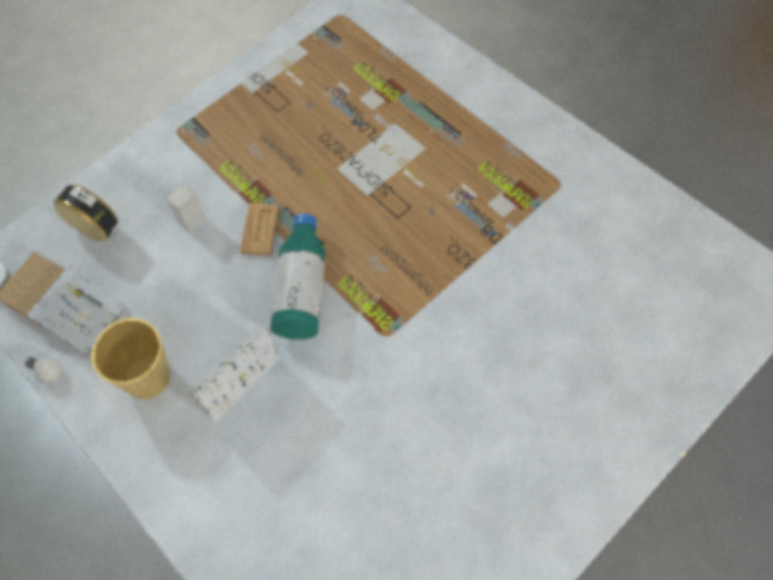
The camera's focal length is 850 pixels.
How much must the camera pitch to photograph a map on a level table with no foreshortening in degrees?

27

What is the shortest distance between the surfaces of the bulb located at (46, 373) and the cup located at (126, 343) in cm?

8

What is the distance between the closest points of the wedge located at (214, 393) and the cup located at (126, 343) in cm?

3

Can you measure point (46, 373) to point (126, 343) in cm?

11

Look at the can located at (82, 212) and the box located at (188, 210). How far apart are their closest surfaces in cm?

7

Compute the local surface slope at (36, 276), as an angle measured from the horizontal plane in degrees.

0

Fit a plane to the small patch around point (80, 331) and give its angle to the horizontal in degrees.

15

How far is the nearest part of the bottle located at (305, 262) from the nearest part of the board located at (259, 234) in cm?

2

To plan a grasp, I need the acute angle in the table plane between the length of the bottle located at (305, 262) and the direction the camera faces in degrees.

7

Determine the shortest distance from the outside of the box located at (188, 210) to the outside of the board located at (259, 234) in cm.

6

